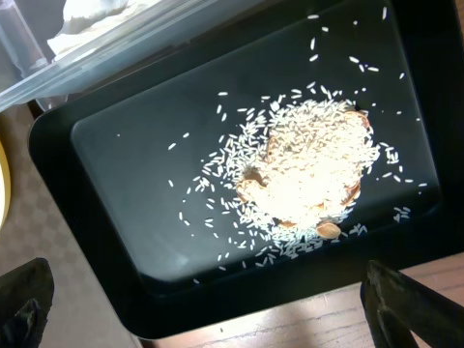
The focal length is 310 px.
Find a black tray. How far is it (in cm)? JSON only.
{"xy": [105, 170], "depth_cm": 25.3}
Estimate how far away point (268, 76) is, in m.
0.22
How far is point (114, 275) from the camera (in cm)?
25.3
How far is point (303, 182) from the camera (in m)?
0.23
